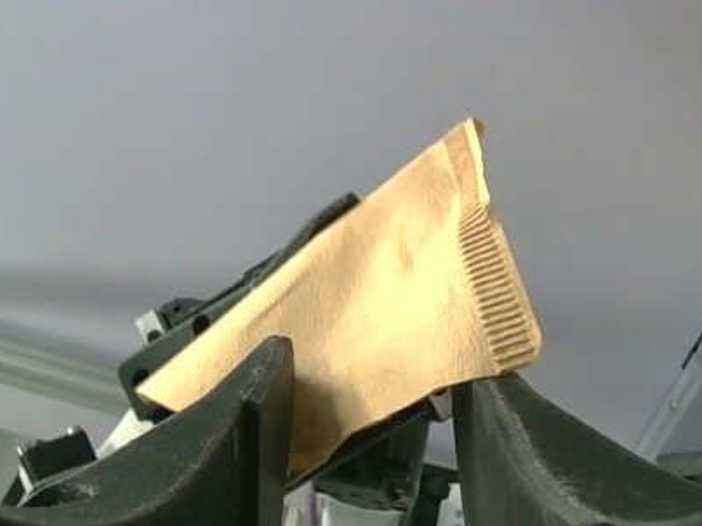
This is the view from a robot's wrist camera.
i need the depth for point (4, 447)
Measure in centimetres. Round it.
Somewhere near 366 cm.
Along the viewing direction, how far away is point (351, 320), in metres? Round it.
Depth: 0.15 m.
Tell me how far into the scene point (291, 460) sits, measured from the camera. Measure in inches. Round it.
About 5 in.
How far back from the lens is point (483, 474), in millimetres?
The depth is 99 mm.
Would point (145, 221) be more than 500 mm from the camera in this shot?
yes
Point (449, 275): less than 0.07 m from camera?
no
